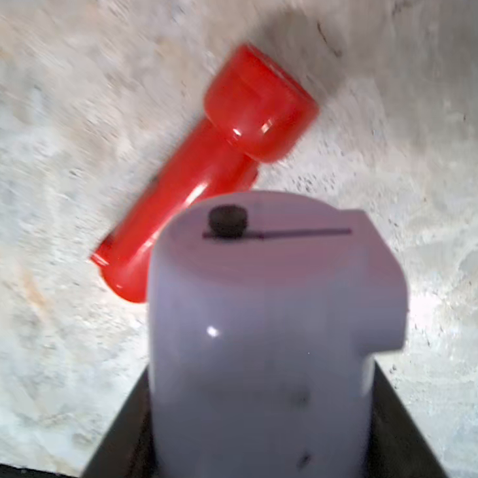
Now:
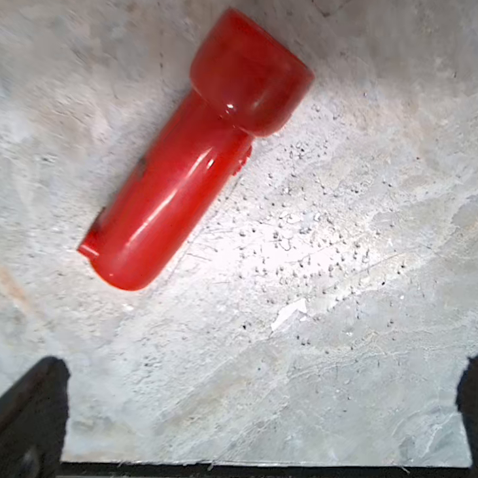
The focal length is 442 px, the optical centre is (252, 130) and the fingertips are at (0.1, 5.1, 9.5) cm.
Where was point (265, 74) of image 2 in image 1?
[270, 103]
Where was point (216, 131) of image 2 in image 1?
[221, 154]
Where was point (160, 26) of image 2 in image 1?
[184, 58]
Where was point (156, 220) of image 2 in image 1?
[161, 236]
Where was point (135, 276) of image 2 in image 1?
[138, 289]
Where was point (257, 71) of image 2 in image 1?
[263, 100]
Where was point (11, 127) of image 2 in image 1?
[46, 141]
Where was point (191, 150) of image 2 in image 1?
[196, 171]
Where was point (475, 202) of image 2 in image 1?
out of view
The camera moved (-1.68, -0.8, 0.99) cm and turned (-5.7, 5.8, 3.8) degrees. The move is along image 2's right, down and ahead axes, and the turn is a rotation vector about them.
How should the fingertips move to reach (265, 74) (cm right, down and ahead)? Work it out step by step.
Match in image 1: (270, 103)
Lens distortion: small
With the camera's turn undone = (270, 103) rotated by (5.7, -5.8, -3.8) degrees = (222, 59)
Shift in x = 222 - 265 = -43 px
Pixels from centre = 222 - 252 = -30 px
Depth = (focal length * move right - pixels from centre * move ahead) / shift = (442 * (-1.68) - (-30) * 0.99) / (-43) = (-742.56 - (-29.7)) / (-43) = -712.86 / (-43) = 16.6 cm
Right of the camera = (x - centre x) * depth / focal length = (265 - 252) * 16.6 / 442 = 0.5 cm
Down from the camera = (y - centre y) * depth / focal length = (74 - 130) * 16.6 / 442 = -2.1 cm
From the fingertips = (right, down, depth) - fingertips = (0.5, -2.1, 16.6) - (0.1, 5.1, 9.5) = (0.4, -7.2, 7.1) cm
Between the fingers? no
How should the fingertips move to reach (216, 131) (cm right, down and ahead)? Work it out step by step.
Match in image 1: (221, 154)
Lens distortion: small
With the camera's turn undone = (221, 154) rotated by (5.7, -5.8, -3.8) degrees = (176, 114)
Shift in x = 176 - 216 = -40 px
Pixels from centre = 176 - 252 = -76 px
Depth = (focal length * move right - pixels from centre * move ahead) / shift = (442 * (-1.68) - (-76) * 0.99) / (-40) = (-742.56 - (-75.24)) / (-40) = -667.32 / (-40) = 16.7 cm
Right of the camera = (x - centre x) * depth / focal length = (216 - 252) * 16.7 / 442 = -1.4 cm
Down from the camera = (y - centre y) * depth / focal length = (131 - 130) * 16.7 / 442 = 0.0 cm
From the fingertips = (right, down, depth) - fingertips = (-1.4, 0.0, 16.7) - (0.1, 5.1, 9.5) = (-1.5, -5.1, 7.2) cm
Between the fingers? no
